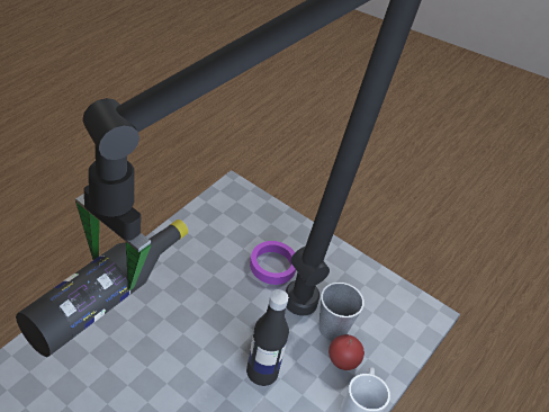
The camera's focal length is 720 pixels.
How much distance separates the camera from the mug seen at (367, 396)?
129 centimeters
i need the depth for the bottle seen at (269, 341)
122 centimeters
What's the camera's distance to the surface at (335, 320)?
135 centimeters
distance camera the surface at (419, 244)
287 centimeters
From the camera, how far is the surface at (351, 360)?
133 centimeters
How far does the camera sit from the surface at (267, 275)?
147 centimeters
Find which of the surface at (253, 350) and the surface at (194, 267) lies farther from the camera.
the surface at (194, 267)
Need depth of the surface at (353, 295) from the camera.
139 centimeters
